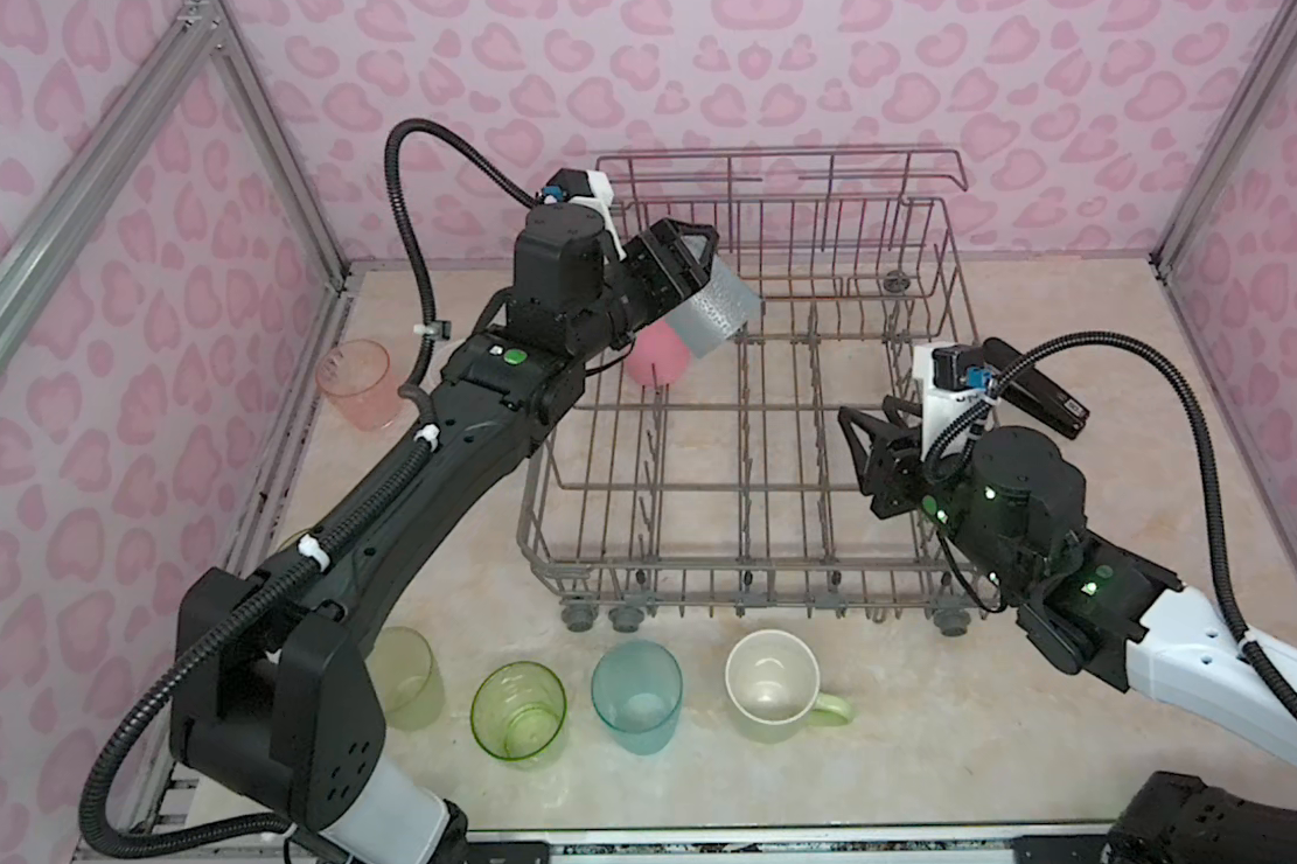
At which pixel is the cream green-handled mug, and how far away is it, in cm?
(773, 691), 84.4 cm
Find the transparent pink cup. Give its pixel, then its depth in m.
(376, 396), 1.030 m
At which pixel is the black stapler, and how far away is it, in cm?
(1048, 396), 103.7 cm
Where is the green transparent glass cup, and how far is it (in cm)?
(518, 712), 84.2 cm
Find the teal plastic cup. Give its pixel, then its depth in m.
(637, 690), 0.853 m
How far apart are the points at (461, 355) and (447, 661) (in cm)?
43.0
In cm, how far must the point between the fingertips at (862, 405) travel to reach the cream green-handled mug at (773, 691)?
30.0
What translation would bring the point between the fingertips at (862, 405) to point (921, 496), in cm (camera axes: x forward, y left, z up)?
-9.6, -2.9, -6.3
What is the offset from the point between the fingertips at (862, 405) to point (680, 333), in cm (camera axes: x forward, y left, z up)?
1.4, 16.2, 6.4
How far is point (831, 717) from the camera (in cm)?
76.6
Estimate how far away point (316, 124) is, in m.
1.085
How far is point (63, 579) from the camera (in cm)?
76.8
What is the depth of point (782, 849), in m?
0.776
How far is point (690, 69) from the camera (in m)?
1.039
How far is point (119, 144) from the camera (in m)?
0.783
